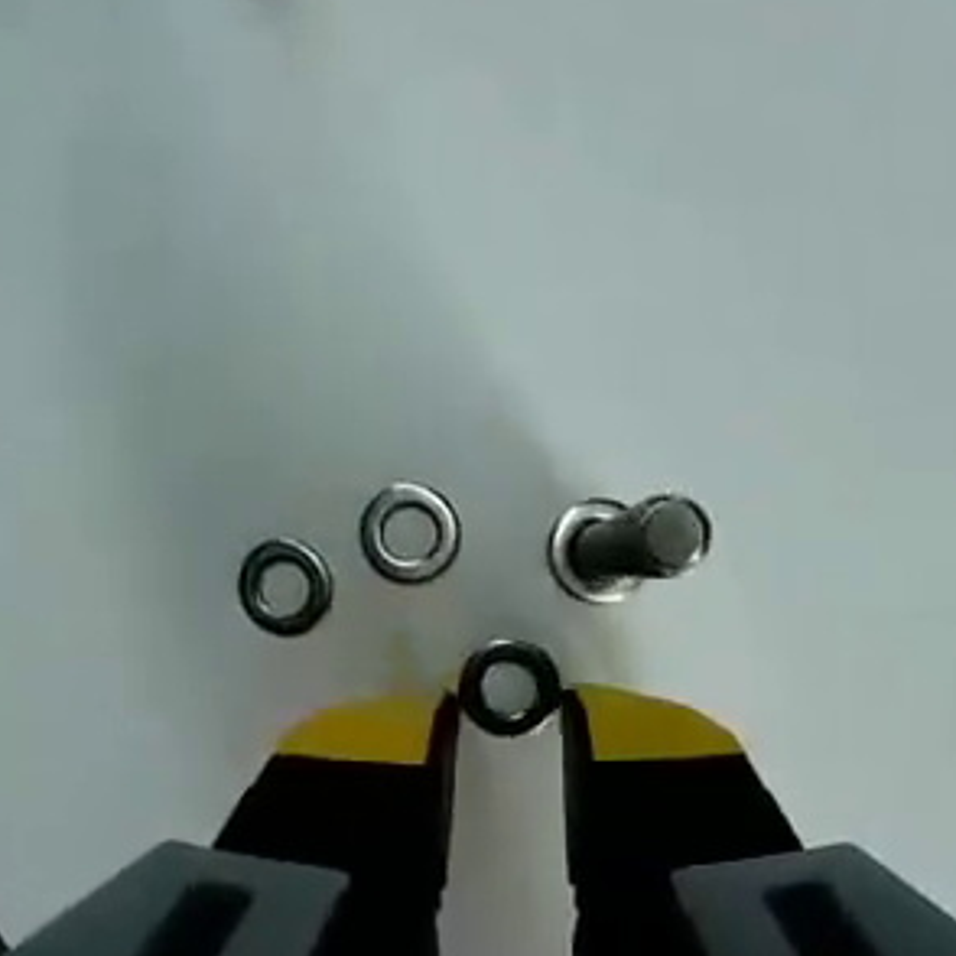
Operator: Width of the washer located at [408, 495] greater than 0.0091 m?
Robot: Yep.
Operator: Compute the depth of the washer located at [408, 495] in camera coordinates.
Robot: Approximately 13.6 cm.
